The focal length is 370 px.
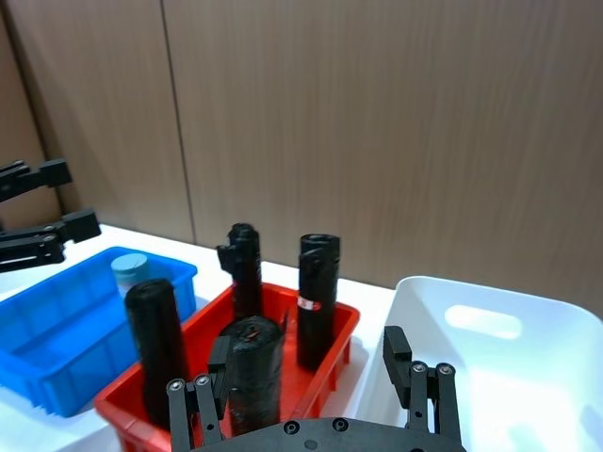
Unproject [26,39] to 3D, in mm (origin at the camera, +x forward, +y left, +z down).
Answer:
(742, 550, -379)

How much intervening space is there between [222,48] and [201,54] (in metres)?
0.044

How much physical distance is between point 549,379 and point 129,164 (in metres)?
0.781

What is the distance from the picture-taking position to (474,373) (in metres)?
0.439

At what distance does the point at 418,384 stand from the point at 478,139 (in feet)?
1.428

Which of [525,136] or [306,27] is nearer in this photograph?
[525,136]

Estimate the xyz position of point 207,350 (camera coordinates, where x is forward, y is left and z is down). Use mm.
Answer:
(460, 114, 154)

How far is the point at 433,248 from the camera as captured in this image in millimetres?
565

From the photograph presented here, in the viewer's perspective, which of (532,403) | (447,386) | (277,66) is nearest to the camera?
(447,386)

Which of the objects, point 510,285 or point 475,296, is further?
point 510,285

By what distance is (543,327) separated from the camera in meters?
0.397

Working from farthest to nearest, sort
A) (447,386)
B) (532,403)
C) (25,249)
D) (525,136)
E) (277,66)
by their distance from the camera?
(277,66) > (525,136) > (532,403) > (25,249) > (447,386)

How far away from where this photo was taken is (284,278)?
0.658m

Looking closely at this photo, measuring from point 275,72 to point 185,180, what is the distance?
0.926 ft

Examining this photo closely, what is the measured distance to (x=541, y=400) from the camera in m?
0.397

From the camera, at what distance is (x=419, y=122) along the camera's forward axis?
505 millimetres

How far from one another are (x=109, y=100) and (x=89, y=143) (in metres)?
0.126

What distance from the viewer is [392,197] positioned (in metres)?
0.562

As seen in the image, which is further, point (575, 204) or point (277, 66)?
point (277, 66)

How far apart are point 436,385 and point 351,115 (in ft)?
1.520

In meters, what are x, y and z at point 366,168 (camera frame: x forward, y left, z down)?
(0.561, -0.102, -0.088)

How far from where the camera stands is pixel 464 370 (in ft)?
1.455

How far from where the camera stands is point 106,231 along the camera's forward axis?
836mm
